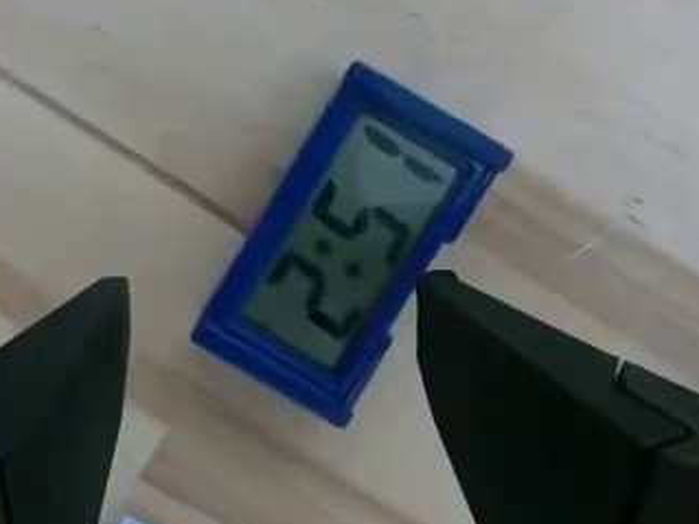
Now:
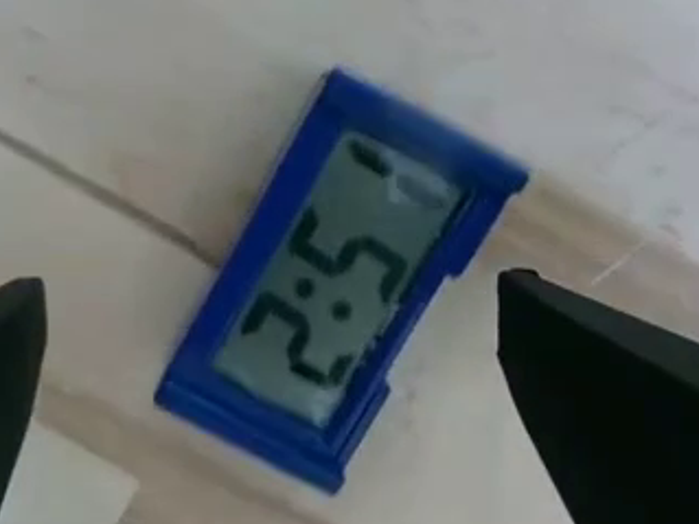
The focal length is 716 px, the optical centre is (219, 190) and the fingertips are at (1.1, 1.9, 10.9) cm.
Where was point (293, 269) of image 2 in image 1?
[313, 231]
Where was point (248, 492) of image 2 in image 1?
[265, 434]
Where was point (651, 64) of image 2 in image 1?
[615, 78]
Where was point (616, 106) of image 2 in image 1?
[586, 112]
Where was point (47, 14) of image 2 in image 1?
[113, 16]
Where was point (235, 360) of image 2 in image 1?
[261, 309]
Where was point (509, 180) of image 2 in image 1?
[495, 163]
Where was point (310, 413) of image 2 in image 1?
[323, 356]
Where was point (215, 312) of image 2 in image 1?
[244, 269]
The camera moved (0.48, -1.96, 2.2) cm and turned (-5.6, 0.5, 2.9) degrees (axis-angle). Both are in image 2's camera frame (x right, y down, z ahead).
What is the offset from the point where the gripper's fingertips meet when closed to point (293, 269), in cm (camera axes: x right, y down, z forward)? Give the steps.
Same point in image 1: (313, 231)
Lens distortion: small
With the camera's turn undone = (313, 231) rotated by (5.6, -0.5, -2.9) degrees = (307, 156)
Parallax in y = 156 - 269 = -113 px
Pixels from centre = 156 - 190 = -34 px
Depth = (focal length * move down - pixels from centre * move ahead) / parallax = (716 * (-1.96) - (-34) * 2.2) / (-113) = (-1403.36 - (-74.8)) / (-113) = -1328.56 / (-113) = 11.8 cm
Right of the camera = (x - centre x) * depth / focal length = (293 - 219) * 11.8 / 716 = 1.2 cm
Down from the camera = (y - centre y) * depth / focal length = (269 - 190) * 11.8 / 716 = 1.3 cm
From the fingertips = (right, down, depth) - fingertips = (1.2, 1.3, 11.8) - (1.1, 1.9, 10.9) = (0.1, -0.6, 0.9) cm
Between the fingers? maybe
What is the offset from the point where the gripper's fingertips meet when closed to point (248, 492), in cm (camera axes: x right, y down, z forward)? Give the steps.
Same point in image 1: (265, 434)
Lens distortion: small
With the camera's turn undone = (265, 434) rotated by (5.6, -0.5, -2.9) degrees = (268, 356)
Parallax in y = 356 - 492 = -136 px
Pixels from centre = 356 - 190 = 166 px
Depth = (focal length * move down - pixels from centre * move ahead) / parallax = (716 * (-1.96) - 166 * 2.2) / (-136) = (-1403.36 - 365.2) / (-136) = -1768.56 / (-136) = 13.0 cm
Right of the camera = (x - centre x) * depth / focal length = (248 - 219) * 13.0 / 716 = 0.5 cm
Down from the camera = (y - centre y) * depth / focal length = (492 - 190) * 13.0 / 716 = 5.5 cm
From the fingertips = (right, down, depth) - fingertips = (0.5, 5.5, 13.0) - (1.1, 1.9, 10.9) = (-0.6, 3.6, 2.1) cm
Between the fingers? no
